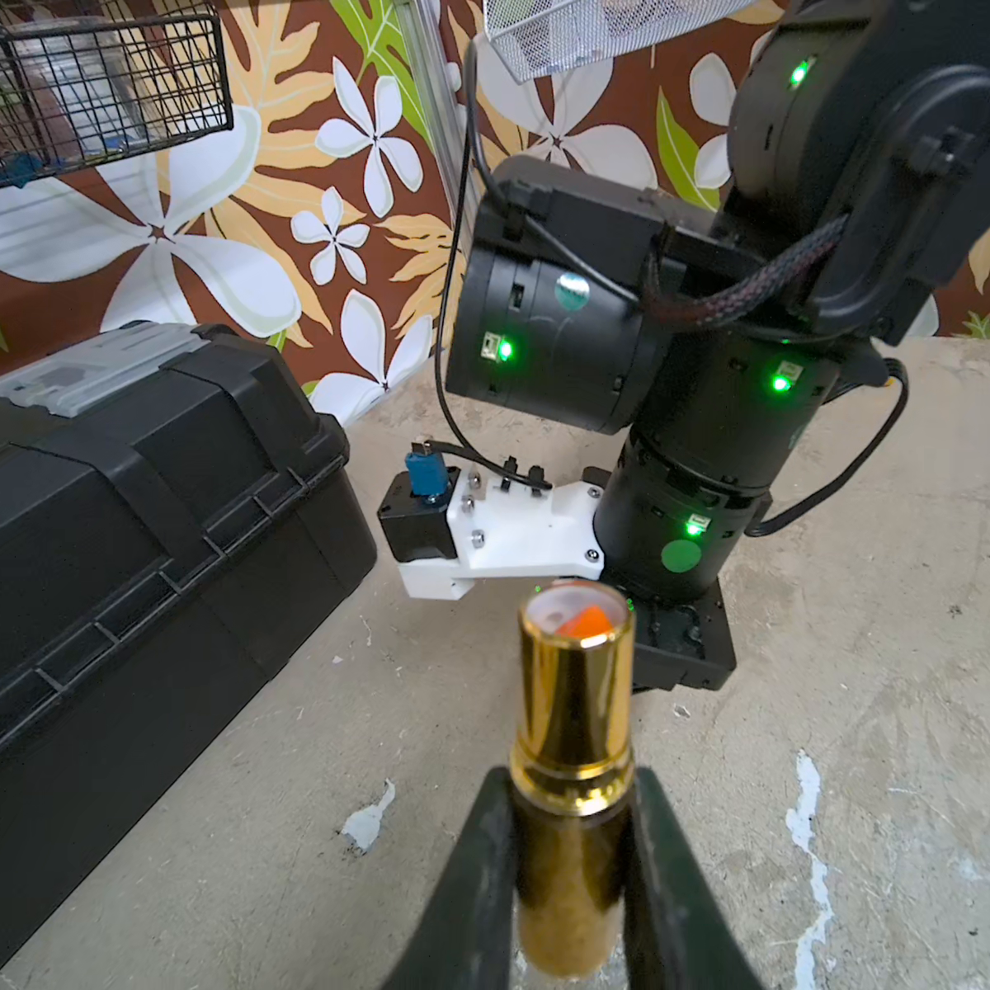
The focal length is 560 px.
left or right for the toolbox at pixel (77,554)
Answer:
left
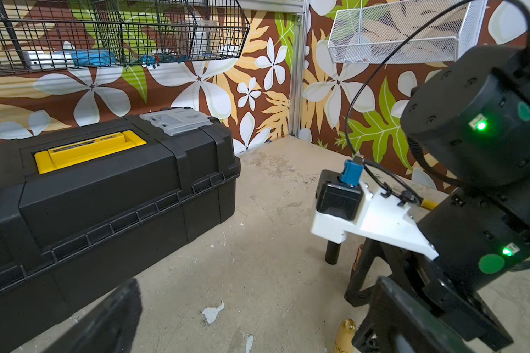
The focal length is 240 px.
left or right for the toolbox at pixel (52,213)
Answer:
left
